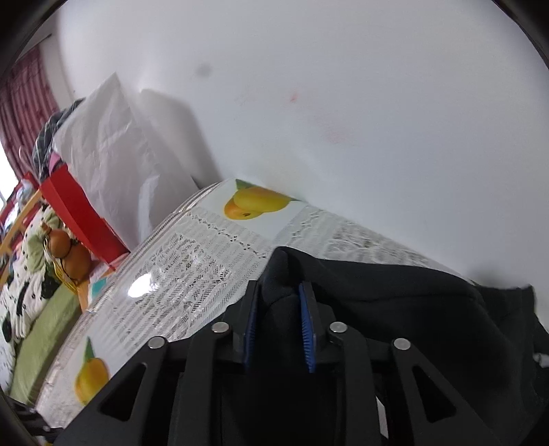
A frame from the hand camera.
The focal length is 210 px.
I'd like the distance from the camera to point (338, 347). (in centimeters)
6.9 cm.
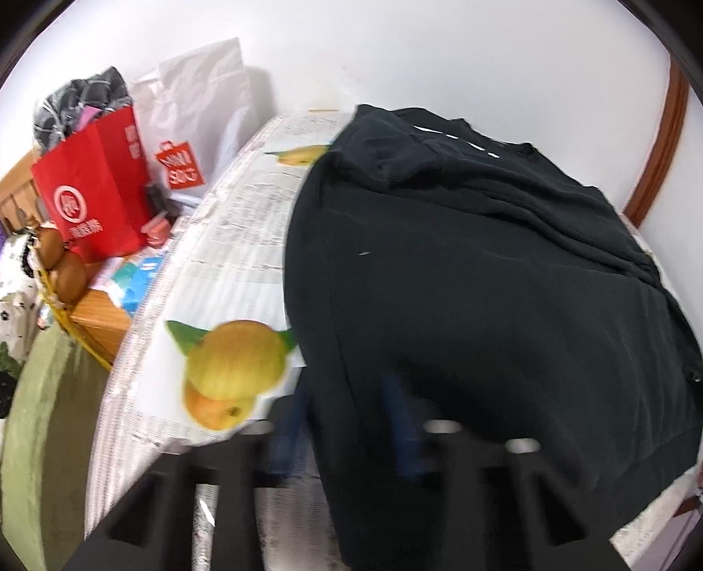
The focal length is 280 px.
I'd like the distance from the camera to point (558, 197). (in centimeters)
25.5 cm.
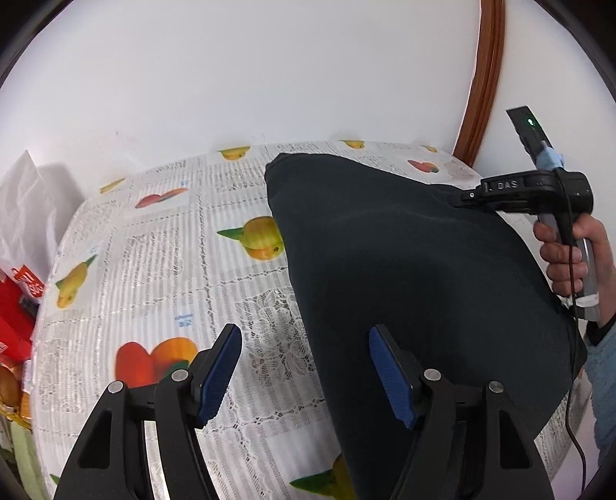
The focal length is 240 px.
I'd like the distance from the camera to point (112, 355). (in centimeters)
14.6 cm.
